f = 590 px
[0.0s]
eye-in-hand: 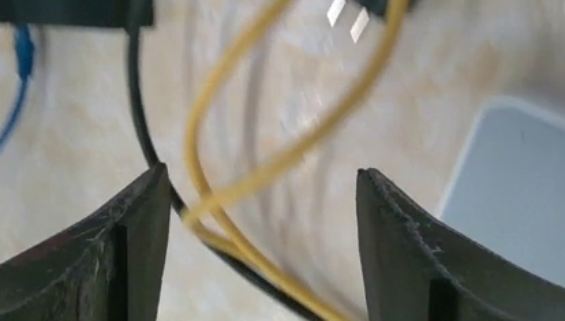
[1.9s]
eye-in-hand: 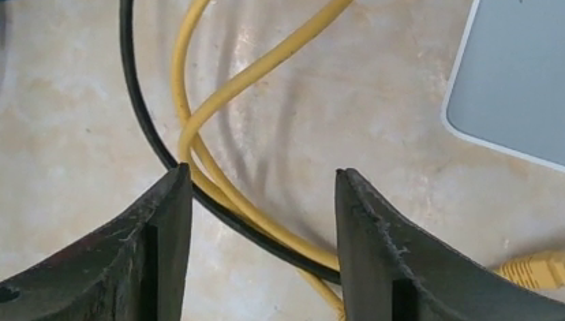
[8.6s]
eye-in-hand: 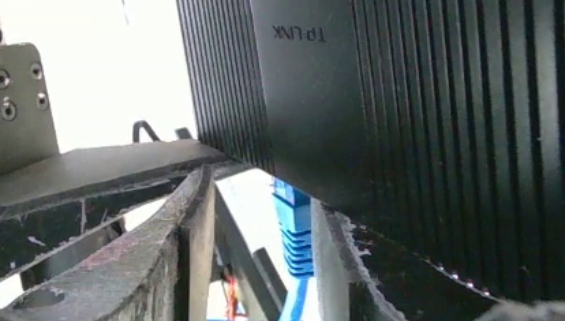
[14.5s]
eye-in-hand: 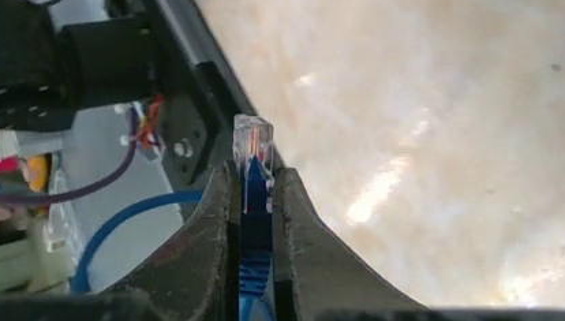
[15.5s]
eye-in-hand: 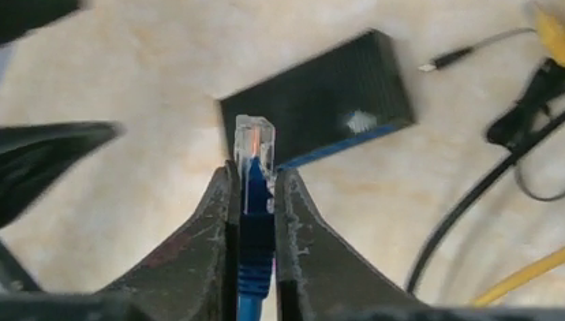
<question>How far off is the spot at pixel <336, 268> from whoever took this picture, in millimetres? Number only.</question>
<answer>87</answer>
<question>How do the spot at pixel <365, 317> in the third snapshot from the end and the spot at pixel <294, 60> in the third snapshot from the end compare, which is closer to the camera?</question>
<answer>spot at pixel <365, 317> in the third snapshot from the end</answer>
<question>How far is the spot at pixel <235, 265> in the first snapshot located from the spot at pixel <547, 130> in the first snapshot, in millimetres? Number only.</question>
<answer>179</answer>
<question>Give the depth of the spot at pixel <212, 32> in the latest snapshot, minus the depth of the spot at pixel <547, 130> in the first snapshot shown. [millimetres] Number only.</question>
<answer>305</answer>
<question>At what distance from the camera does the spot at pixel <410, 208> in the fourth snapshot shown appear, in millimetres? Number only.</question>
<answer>251</answer>
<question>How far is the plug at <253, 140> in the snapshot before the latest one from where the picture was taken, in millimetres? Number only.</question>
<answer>135</answer>
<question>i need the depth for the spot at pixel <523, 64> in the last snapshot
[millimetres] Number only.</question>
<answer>359</answer>
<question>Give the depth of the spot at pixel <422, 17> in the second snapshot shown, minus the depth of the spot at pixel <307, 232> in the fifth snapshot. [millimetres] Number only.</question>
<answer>161</answer>
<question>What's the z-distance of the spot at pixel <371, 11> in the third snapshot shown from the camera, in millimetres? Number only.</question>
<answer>90</answer>
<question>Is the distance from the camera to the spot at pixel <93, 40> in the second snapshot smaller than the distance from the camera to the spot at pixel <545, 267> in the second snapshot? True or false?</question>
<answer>false</answer>
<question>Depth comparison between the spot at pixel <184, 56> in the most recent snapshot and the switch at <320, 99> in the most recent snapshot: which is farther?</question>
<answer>spot at pixel <184, 56> in the most recent snapshot</answer>
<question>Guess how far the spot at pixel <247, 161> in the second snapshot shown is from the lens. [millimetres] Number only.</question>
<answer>310</answer>
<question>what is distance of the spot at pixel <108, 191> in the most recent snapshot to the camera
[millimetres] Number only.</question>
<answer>555</answer>
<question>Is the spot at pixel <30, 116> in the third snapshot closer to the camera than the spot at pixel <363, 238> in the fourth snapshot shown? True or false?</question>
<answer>true</answer>
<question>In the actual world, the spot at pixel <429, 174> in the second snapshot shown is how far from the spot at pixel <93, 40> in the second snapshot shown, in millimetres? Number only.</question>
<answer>206</answer>
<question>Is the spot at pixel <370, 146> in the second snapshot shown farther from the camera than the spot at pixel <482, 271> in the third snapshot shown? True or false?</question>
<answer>true</answer>
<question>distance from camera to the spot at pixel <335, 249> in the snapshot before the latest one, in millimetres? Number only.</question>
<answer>95</answer>
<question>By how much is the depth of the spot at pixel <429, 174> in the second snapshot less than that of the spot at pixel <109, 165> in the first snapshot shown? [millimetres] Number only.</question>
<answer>101</answer>
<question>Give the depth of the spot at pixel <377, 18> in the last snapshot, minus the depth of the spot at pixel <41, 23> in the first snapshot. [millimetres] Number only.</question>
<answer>80</answer>
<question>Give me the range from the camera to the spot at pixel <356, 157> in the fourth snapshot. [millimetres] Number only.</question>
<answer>273</answer>
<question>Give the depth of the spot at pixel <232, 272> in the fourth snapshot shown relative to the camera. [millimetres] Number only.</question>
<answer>85</answer>
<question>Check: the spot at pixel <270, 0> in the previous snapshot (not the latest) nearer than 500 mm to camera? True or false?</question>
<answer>true</answer>
